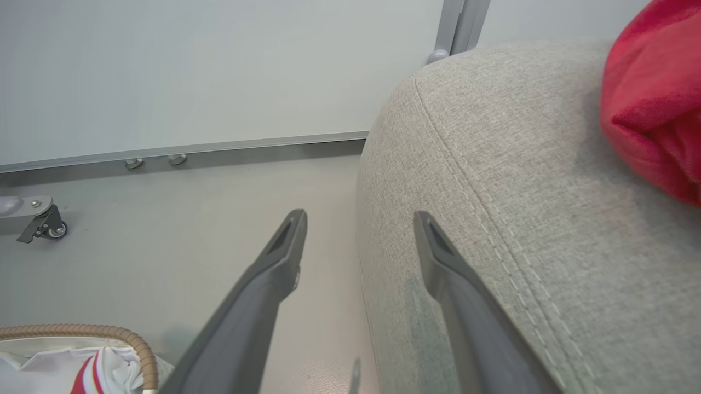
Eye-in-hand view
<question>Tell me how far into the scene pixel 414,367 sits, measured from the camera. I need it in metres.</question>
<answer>0.14</answer>
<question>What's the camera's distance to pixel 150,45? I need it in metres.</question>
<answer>0.40</answer>
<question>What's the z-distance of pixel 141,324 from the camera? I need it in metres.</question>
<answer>0.40</answer>
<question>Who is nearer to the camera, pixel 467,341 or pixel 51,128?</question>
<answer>pixel 467,341</answer>
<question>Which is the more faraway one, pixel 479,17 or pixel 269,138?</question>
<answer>pixel 269,138</answer>
